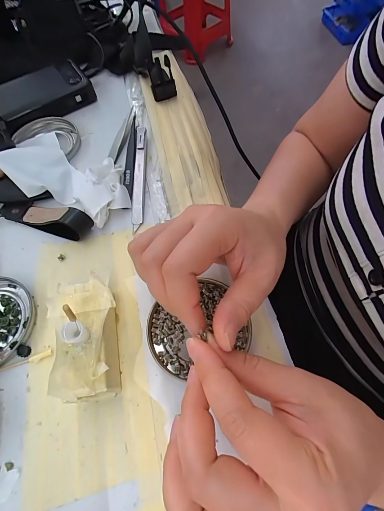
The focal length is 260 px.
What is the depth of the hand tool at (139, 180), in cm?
28.1
